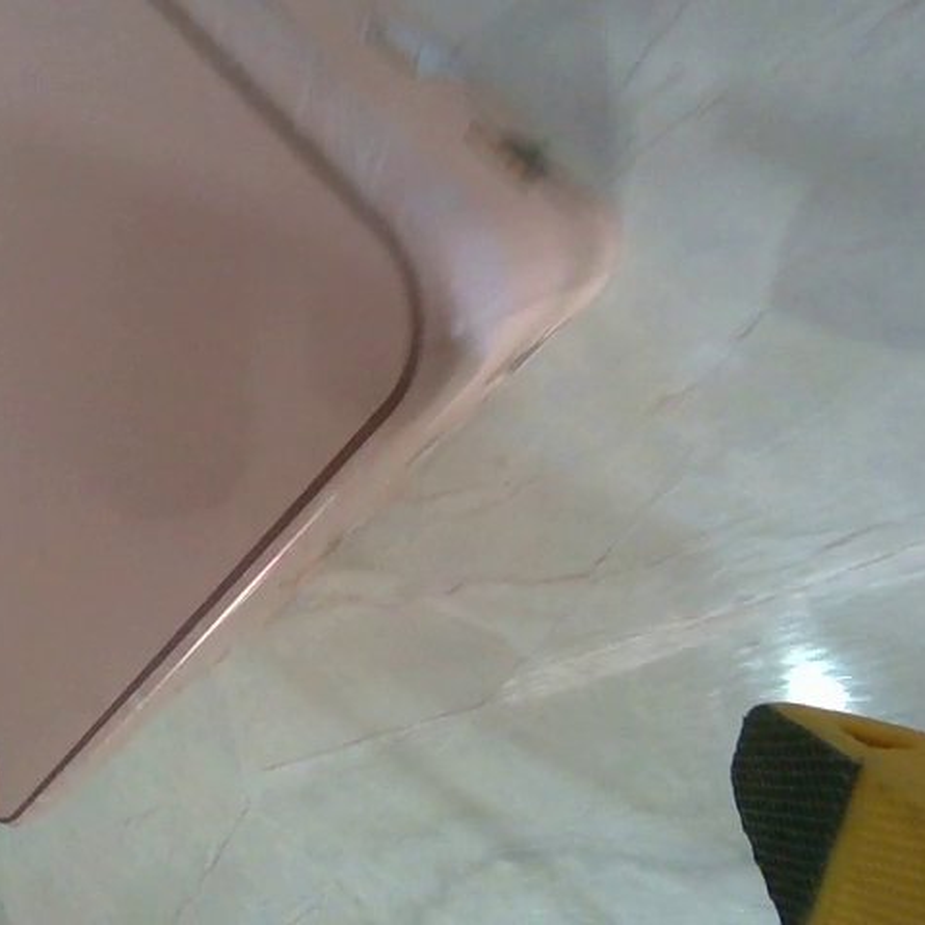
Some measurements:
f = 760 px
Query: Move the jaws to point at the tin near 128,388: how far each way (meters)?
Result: left 0.034 meters and up 0.034 meters
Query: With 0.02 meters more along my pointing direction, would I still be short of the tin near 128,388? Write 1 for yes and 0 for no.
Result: 1
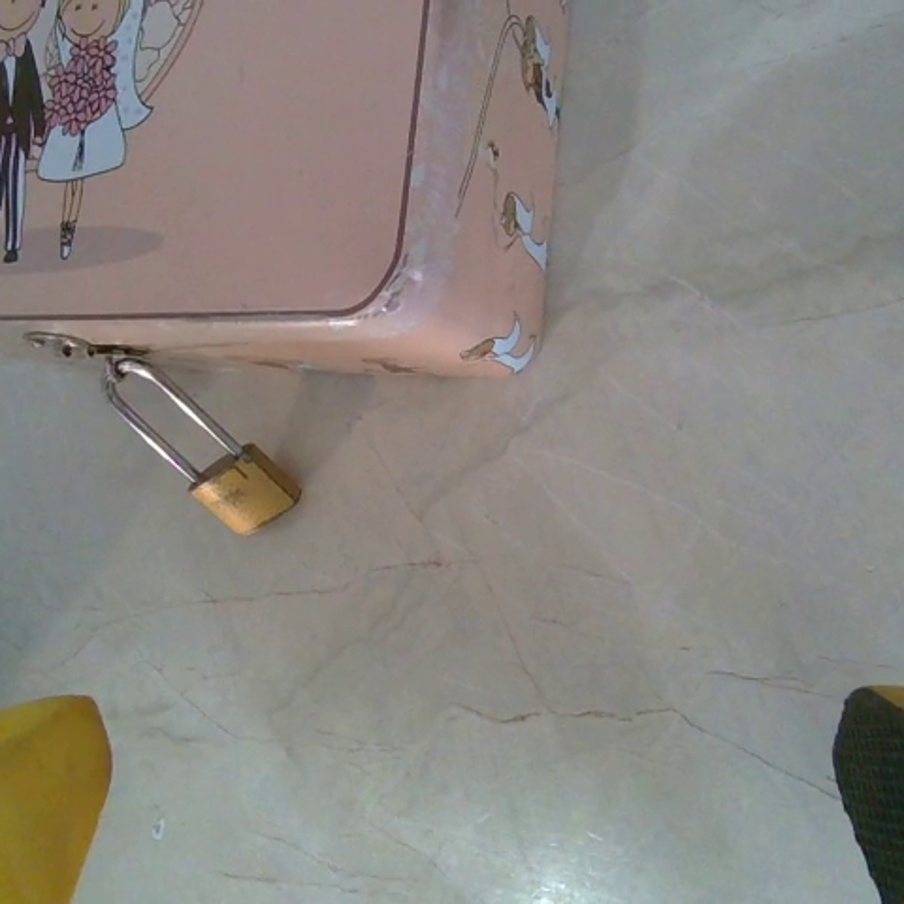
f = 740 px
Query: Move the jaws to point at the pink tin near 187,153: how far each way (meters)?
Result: left 0.070 meters and up 0.059 meters
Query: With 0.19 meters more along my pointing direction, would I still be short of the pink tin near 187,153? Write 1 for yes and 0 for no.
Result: 0
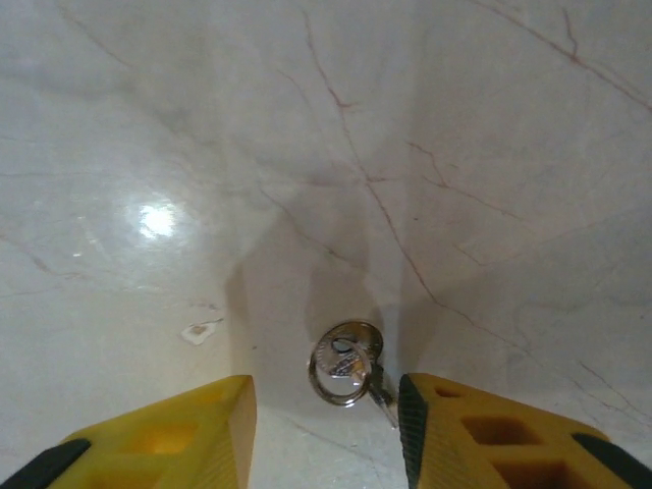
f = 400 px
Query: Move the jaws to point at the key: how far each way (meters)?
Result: right 0.005 meters and up 0.004 meters
